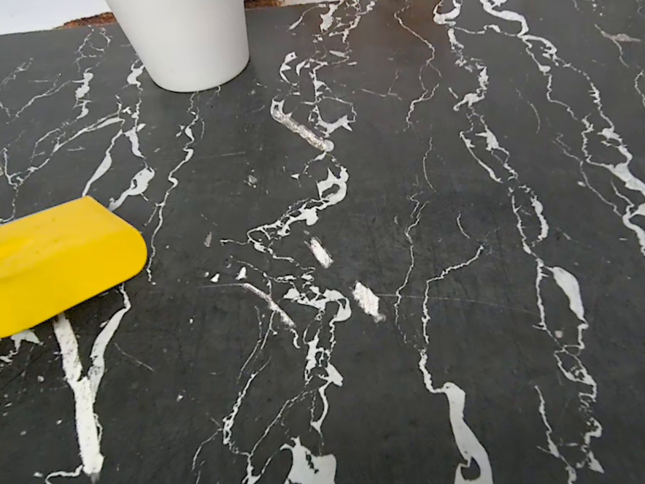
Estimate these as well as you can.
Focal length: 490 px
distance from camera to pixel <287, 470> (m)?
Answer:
0.168 metres, roughly.
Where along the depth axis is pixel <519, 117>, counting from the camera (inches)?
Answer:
Approximately 10.8 inches.
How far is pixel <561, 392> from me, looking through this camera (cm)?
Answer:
Approximately 16.8 centimetres.
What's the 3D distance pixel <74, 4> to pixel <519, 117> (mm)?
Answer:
Close to 361 millimetres.
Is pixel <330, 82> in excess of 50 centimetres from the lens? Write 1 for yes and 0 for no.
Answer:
0
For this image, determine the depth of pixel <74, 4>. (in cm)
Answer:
The depth is 43.3 centimetres.
